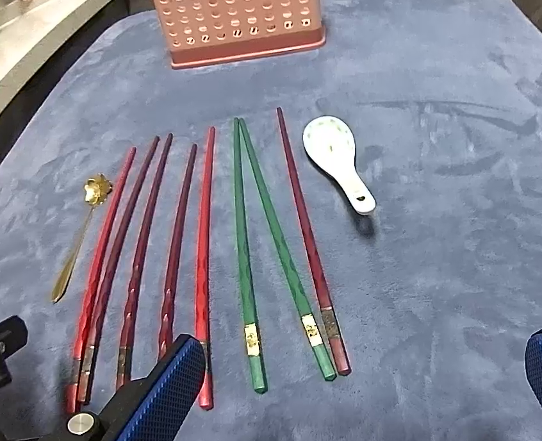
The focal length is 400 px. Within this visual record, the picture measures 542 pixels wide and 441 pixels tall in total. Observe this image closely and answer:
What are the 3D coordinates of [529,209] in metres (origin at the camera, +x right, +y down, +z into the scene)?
(0.177, -0.008, 0.233)

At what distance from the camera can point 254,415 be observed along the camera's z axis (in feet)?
0.649

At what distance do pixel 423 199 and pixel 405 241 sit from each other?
37mm

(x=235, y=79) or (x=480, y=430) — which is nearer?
(x=480, y=430)

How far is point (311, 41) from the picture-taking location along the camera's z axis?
41.3cm

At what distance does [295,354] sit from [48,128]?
0.430 metres

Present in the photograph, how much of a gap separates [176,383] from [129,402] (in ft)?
0.058

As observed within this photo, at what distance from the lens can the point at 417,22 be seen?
16.67 inches

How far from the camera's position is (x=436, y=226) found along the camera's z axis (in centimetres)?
24.3

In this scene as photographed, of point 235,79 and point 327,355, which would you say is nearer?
point 327,355

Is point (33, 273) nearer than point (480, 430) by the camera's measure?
No

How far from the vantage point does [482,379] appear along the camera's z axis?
6.97 inches

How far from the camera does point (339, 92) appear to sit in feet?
1.159

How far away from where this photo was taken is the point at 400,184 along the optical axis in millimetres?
271

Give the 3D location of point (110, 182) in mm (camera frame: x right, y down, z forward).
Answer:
(-149, -34, 342)

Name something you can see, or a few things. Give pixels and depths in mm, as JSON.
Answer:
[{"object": "plush blue-grey table cloth", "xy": [461, 246], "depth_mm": 229}, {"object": "white ceramic soup spoon", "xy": [336, 163], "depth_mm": 283}]

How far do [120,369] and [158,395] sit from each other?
16.5cm

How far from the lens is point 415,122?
0.310m
